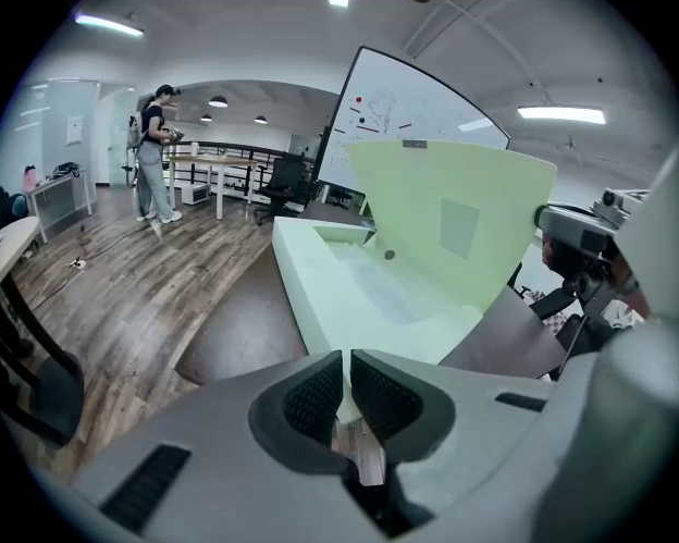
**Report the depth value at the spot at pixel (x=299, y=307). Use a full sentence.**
From the lens, the spot at pixel (x=299, y=307) is about 6.5 inches away.

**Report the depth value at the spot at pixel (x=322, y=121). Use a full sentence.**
From the lens, the spot at pixel (x=322, y=121) is about 111.3 inches away.

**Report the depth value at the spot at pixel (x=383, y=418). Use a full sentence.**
From the lens, the spot at pixel (x=383, y=418) is about 2.8 inches away.

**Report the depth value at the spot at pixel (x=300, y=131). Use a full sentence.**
From the lens, the spot at pixel (x=300, y=131) is about 116.8 inches away.

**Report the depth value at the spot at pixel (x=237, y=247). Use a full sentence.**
From the lens, the spot at pixel (x=237, y=247) is about 59.1 inches away.

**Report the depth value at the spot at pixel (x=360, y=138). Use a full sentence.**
From the lens, the spot at pixel (x=360, y=138) is about 30.5 inches away.

